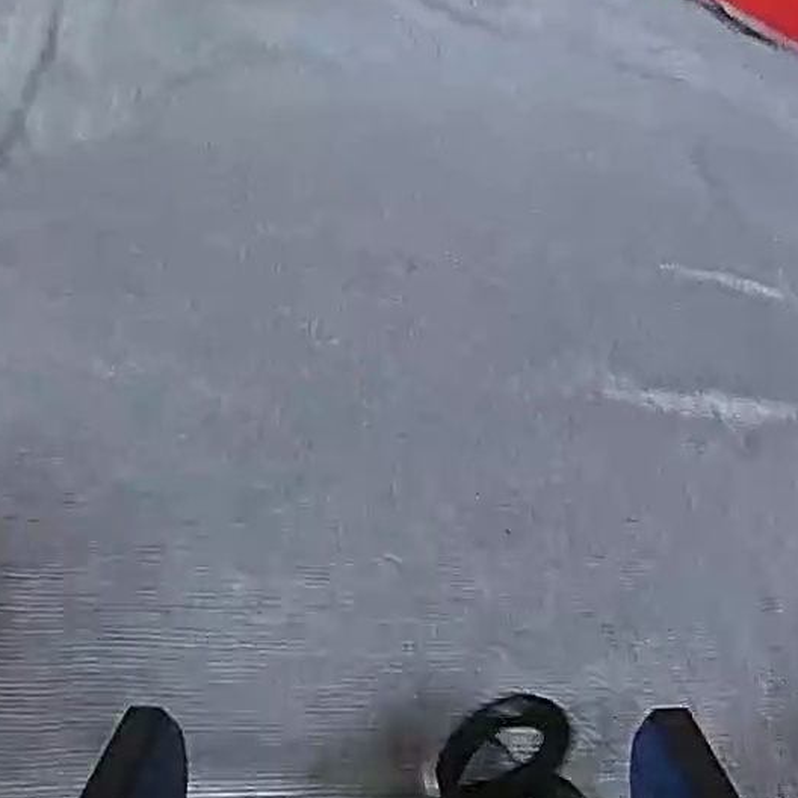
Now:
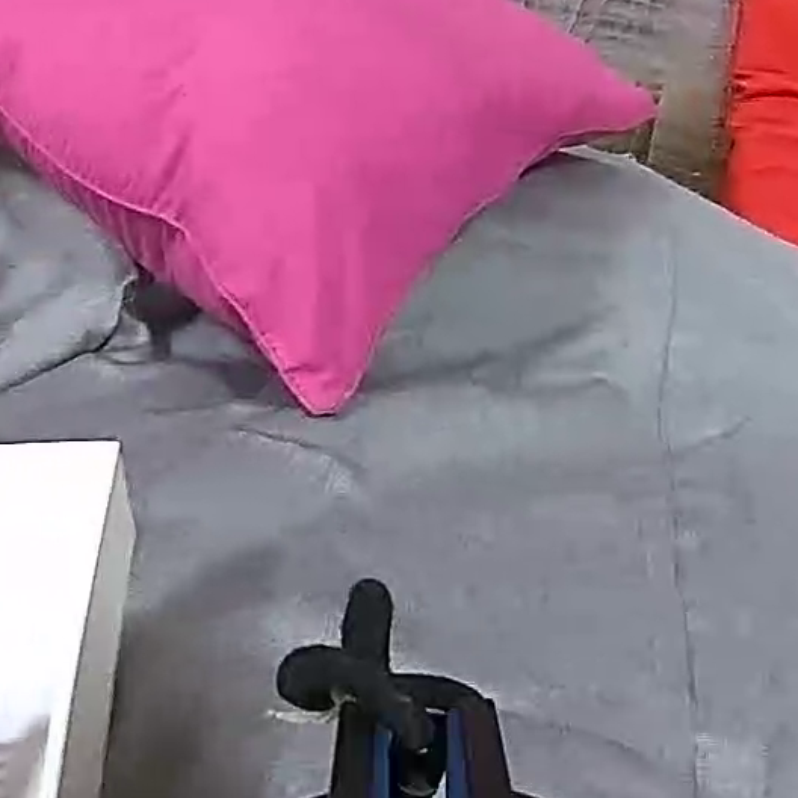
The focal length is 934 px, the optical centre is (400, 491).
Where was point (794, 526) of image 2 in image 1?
[143, 246]
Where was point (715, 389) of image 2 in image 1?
[134, 69]
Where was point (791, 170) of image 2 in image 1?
out of view
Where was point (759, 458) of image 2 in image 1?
[150, 152]
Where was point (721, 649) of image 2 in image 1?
out of view
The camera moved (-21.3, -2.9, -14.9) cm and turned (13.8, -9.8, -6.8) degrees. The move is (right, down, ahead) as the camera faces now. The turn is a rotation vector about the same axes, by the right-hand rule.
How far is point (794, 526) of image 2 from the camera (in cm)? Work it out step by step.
In image 1: (143, 246)
Lens distortion: too large to triangulate
Depth by eye ~ 42.1 cm
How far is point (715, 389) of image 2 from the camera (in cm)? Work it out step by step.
In image 1: (134, 69)
Lens distortion: too large to triangulate
Depth by eye ~ 52.1 cm
